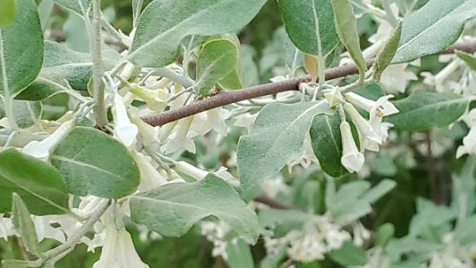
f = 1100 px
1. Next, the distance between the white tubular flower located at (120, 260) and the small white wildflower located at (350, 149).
roughly 66 millimetres
